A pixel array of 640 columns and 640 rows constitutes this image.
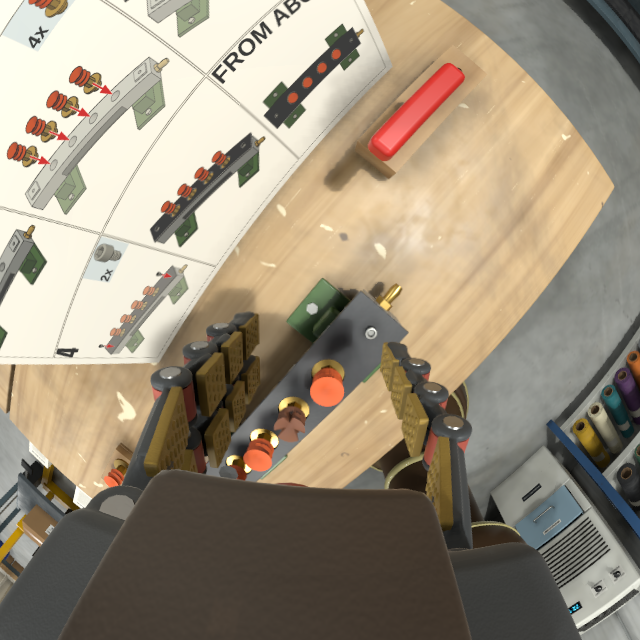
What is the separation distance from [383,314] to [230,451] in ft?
0.695

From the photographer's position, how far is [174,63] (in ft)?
0.468

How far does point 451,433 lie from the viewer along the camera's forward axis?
0.320ft

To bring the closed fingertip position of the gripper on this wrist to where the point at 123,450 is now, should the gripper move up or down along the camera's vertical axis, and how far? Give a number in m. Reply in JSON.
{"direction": "down", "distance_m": 0.170}

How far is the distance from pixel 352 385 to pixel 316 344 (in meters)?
0.051

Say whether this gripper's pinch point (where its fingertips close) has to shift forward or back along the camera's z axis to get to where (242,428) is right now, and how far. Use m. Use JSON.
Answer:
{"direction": "forward", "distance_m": 0.140}

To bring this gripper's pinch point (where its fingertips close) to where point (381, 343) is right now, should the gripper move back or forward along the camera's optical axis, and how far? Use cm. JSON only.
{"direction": "forward", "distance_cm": 10.8}

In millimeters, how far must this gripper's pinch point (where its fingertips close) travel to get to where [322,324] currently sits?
142

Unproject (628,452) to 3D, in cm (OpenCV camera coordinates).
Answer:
(126.4, 54.3, 82.1)

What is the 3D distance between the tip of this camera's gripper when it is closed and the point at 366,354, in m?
0.119

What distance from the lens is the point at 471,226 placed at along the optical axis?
0.302 m

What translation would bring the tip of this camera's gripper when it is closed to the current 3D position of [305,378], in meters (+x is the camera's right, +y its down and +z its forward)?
(-0.013, 0.028, 0.120)

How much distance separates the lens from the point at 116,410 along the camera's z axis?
0.388 m

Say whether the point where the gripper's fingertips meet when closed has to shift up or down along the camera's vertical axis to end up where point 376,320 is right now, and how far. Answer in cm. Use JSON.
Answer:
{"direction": "up", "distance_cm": 2.4}

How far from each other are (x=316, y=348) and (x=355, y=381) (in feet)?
0.154

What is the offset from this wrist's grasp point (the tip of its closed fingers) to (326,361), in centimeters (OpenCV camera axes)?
(0.6, 1.2, 11.9)

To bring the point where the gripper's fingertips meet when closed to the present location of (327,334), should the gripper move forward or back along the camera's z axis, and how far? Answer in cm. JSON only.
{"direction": "forward", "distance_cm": 10.8}

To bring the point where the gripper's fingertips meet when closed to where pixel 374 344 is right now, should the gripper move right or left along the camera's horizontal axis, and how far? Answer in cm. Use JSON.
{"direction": "right", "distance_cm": 4.7}

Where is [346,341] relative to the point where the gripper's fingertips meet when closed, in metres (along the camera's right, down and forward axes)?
(0.023, -0.006, 0.109)

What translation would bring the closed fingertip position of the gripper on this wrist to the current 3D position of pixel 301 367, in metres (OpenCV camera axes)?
(-0.016, 0.017, 0.117)
